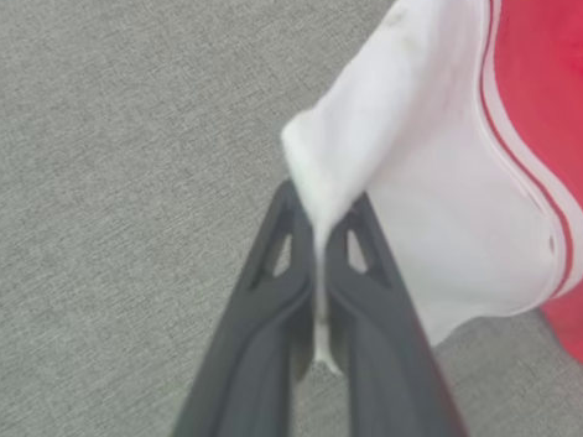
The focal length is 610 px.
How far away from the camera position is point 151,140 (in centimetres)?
26.3

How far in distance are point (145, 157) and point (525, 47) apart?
0.544 ft

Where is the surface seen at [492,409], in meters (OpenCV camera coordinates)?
(0.071, 0.067, 0.216)

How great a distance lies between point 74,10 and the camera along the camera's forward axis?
297 mm

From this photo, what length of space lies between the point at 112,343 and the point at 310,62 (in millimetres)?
140

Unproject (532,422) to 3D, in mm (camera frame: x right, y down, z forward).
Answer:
(85, 72, 214)

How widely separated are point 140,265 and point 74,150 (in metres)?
0.062

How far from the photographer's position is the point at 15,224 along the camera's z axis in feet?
0.850

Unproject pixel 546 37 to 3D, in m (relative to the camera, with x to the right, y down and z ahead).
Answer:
(0.110, -0.077, 0.245)

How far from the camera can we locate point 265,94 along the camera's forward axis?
263 mm

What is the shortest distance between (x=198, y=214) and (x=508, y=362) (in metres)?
0.131

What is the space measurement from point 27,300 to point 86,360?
0.035m

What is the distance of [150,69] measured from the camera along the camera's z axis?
0.276m

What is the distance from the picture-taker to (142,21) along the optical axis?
0.944 ft

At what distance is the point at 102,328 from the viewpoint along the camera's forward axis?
0.240 m

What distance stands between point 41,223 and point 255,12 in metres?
0.131

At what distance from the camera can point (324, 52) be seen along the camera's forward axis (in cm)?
26.6

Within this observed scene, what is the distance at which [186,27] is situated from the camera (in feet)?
0.925
